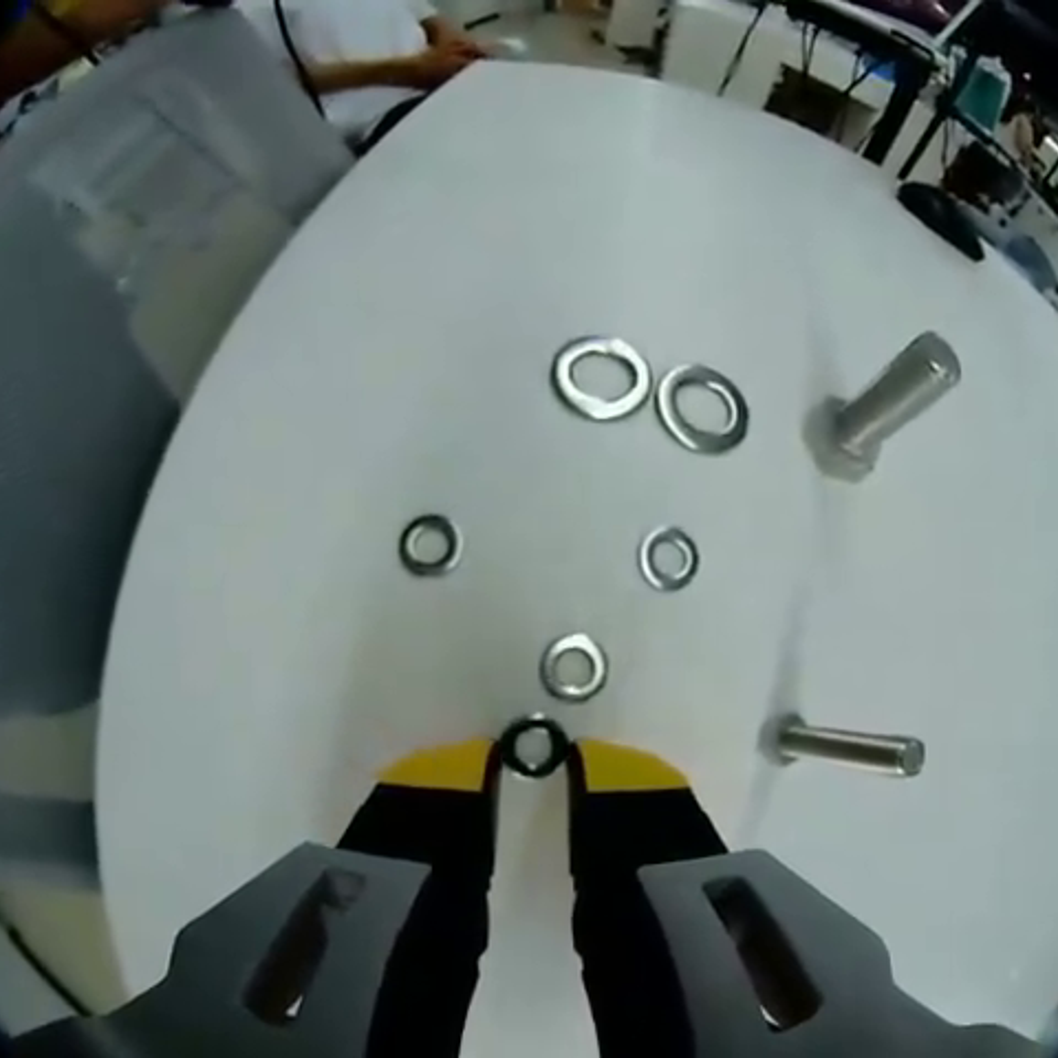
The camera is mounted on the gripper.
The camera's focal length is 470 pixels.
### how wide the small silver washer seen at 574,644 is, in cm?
1.9

